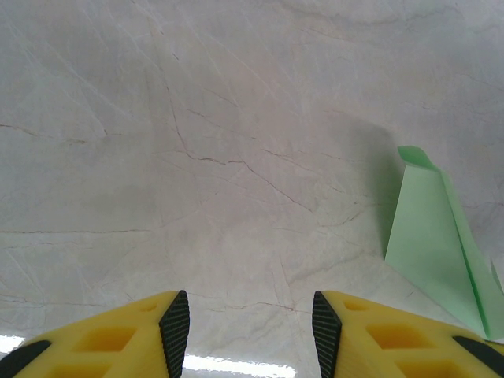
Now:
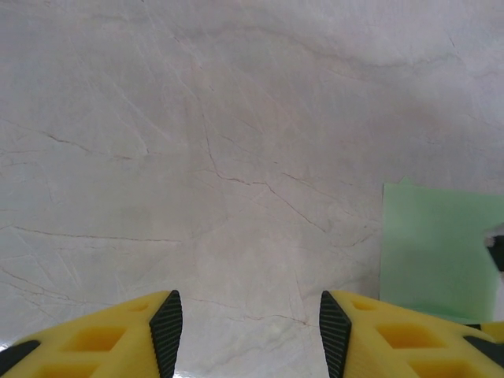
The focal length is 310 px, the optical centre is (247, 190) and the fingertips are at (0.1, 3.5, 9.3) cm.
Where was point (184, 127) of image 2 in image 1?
[146, 102]
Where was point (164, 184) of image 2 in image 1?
[127, 169]
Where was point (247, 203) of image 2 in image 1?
[223, 185]
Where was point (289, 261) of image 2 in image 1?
[273, 244]
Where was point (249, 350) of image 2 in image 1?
[232, 341]
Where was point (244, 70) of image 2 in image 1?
[213, 34]
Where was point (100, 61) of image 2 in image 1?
[40, 28]
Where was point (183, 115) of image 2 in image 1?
[144, 89]
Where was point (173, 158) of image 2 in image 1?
[136, 139]
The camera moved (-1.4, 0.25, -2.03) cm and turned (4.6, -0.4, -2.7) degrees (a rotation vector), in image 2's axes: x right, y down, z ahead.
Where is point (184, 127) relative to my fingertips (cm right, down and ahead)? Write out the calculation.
Match in image 1: (146, 102)
Lens distortion: small
With the camera's turn undone = (146, 102) rotated by (-4.6, 0.4, 2.7) degrees = (154, 124)
Shift in x = 154 - 184 = -30 px
Pixels from centre = 154 - 247 = -93 px
Depth = (focal length * move right - pixels from centre * move ahead) / shift = (310 * (-1.4) - (-93) * (-2.03)) / (-30) = (-434 - 188.79) / (-30) = -622.79 / (-30) = 20.8 cm
Right of the camera = (x - centre x) * depth / focal length = (184 - 247) * 20.8 / 310 = -4.2 cm
Down from the camera = (y - centre y) * depth / focal length = (127 - 190) * 20.8 / 310 = -4.2 cm
Offset = (right, down, depth) - fingertips = (-4.2, -4.2, 20.8) - (0.1, 3.5, 9.3) = (-4.3, -7.7, 11.5) cm
If I closed now, would that point be between the fingertips? no
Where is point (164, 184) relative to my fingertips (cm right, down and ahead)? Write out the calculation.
Match in image 1: (127, 169)
Lens distortion: small
With the camera's turn undone = (127, 169) rotated by (-4.6, 0.4, 2.7) degrees = (130, 188)
Shift in x = 130 - 164 = -34 px
Pixels from centre = 130 - 247 = -117 px
Depth = (focal length * move right - pixels from centre * move ahead) / shift = (310 * (-1.4) - (-117) * (-2.03)) / (-34) = (-434 - 237.51) / (-34) = -671.51 / (-34) = 19.8 cm
Right of the camera = (x - centre x) * depth / focal length = (164 - 247) * 19.8 / 310 = -5.3 cm
Down from the camera = (y - centre y) * depth / focal length = (184 - 190) * 19.8 / 310 = -0.4 cm
Offset = (right, down, depth) - fingertips = (-5.3, -0.4, 19.8) - (0.1, 3.5, 9.3) = (-5.4, -3.9, 10.5) cm
If I closed now, would that point be between the fingertips? no
